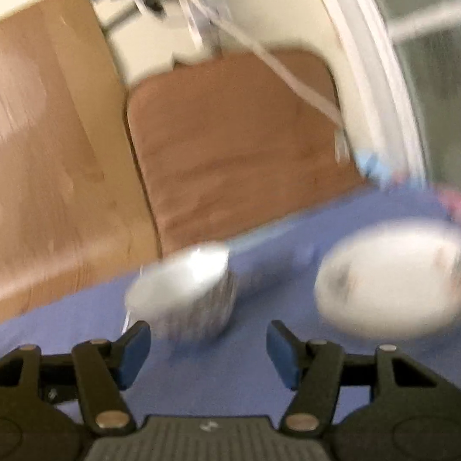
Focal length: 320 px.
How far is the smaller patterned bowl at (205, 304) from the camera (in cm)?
22.9
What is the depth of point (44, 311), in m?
0.464
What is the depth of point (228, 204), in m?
0.515
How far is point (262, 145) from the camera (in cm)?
50.0
